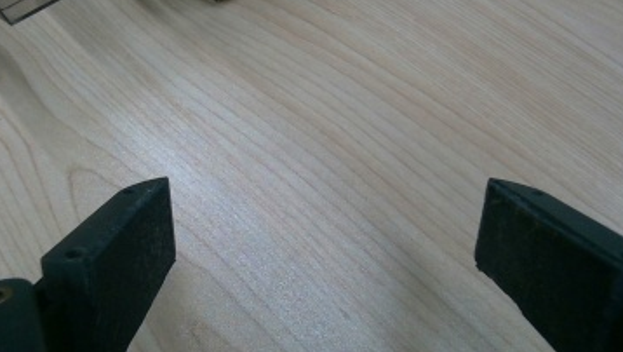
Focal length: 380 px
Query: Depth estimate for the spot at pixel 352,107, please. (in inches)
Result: 6.0 inches
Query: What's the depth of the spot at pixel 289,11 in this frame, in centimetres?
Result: 17.5 centimetres
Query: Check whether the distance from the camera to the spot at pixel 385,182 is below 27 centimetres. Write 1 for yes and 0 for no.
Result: 1
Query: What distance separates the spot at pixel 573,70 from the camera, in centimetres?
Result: 17.9 centimetres
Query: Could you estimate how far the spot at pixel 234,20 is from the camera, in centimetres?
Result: 16.8 centimetres
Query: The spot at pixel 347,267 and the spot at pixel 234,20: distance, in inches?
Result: 4.7 inches
